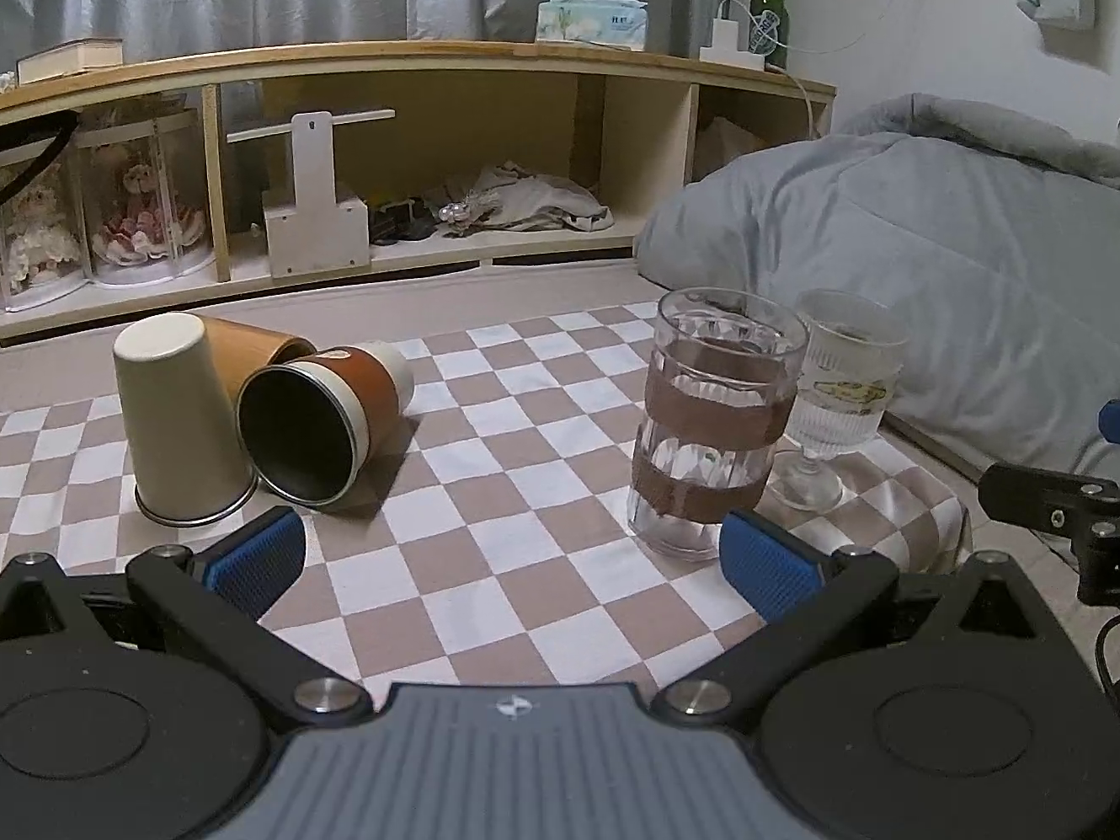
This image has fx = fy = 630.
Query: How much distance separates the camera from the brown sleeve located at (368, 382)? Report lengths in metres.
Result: 0.356 m
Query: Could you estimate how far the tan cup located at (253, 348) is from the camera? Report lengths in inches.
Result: 14.6 in
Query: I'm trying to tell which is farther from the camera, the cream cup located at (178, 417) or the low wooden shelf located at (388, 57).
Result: the low wooden shelf
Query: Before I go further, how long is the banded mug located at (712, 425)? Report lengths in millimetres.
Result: 142 mm
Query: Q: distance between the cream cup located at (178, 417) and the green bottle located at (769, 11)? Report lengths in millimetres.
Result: 1224 mm
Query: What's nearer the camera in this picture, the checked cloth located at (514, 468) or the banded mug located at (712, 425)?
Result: the banded mug
